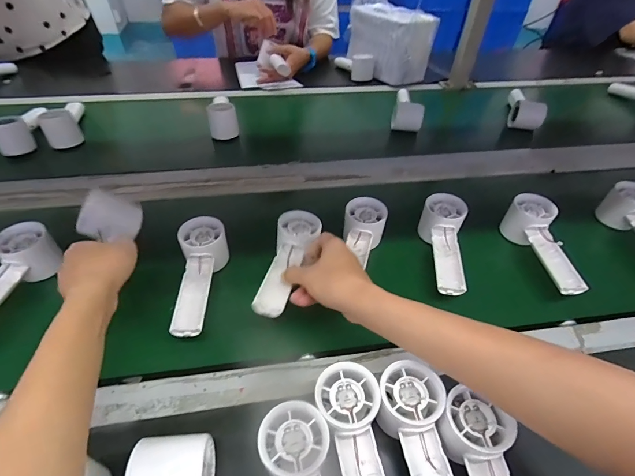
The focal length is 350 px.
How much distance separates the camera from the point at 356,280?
12.67 inches

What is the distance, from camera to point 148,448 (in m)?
0.268

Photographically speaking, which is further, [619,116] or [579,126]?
[579,126]

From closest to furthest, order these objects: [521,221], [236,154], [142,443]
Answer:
[142,443] → [521,221] → [236,154]

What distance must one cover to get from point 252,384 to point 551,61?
1.726 m

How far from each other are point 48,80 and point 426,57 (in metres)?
1.081

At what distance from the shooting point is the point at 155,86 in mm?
1286

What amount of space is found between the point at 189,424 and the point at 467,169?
0.584m

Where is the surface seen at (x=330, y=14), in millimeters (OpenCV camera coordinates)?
(38, -668, 1076)

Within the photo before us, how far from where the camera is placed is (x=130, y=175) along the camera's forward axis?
614mm

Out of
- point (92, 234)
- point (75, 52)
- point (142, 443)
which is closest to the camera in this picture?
point (142, 443)

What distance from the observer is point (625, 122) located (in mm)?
948

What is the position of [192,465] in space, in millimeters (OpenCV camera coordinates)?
(-98, 179, 264)

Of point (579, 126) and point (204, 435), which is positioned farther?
point (579, 126)

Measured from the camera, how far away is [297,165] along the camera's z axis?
64.8 cm

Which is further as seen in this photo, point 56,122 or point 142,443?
point 56,122

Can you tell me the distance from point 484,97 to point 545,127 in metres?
0.412

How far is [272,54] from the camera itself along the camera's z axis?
89.5 cm

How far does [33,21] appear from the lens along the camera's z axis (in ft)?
3.186

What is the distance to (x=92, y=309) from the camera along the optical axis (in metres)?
0.284

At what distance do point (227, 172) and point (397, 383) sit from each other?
1.579 ft

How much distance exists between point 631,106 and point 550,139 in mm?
314

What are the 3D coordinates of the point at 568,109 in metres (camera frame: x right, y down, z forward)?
(0.765, -0.389, 1.094)
